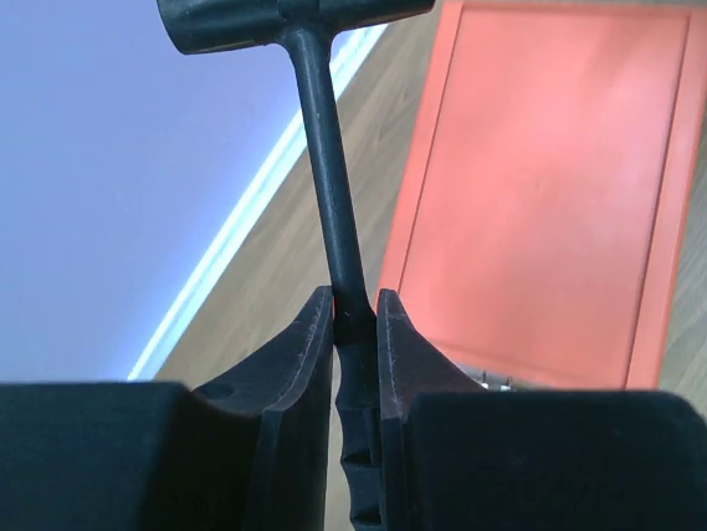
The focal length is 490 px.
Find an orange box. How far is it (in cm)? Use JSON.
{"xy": [541, 217], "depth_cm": 28.5}
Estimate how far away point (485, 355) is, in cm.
28.0
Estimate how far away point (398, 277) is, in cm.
30.1
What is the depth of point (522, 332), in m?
0.277
